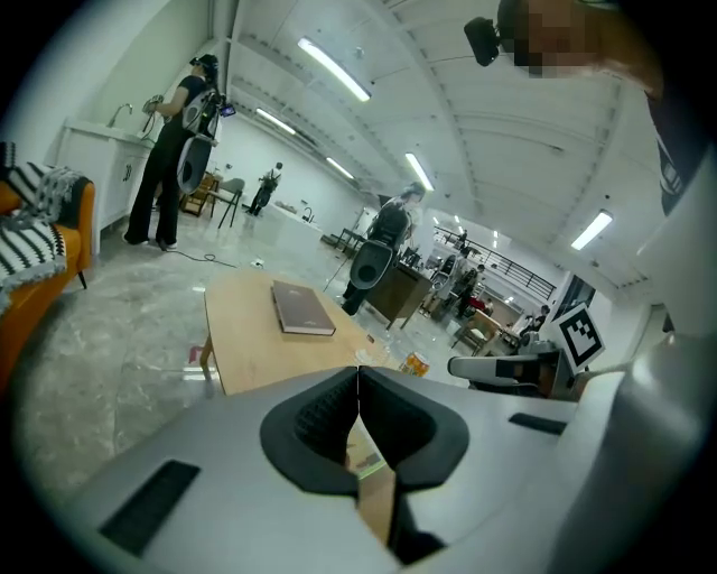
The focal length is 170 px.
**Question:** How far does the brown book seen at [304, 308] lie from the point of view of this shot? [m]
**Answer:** 0.52 m

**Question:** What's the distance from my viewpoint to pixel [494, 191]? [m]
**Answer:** 2.55 m

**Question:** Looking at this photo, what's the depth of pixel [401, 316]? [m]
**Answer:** 2.04 m

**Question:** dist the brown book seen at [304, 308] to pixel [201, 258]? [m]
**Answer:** 1.54 m

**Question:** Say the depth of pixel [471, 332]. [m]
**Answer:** 2.74 m

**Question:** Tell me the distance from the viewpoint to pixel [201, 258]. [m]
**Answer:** 1.28 m

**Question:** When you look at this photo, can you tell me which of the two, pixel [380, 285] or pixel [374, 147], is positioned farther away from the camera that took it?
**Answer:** pixel [374, 147]

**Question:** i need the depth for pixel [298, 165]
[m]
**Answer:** 4.37 m

